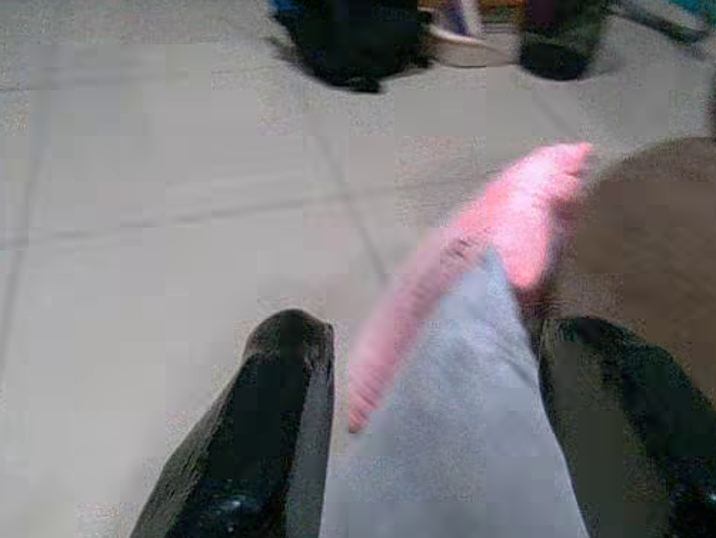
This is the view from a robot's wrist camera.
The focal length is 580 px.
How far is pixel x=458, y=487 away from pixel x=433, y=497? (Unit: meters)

approx 0.023 m

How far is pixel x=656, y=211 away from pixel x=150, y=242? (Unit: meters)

approx 0.787 m

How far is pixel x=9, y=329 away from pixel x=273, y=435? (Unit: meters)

approx 0.953 m

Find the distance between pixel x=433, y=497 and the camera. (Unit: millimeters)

Roughly 359 mm.

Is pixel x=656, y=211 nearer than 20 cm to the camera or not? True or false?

false

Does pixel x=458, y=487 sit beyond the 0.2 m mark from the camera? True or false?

true

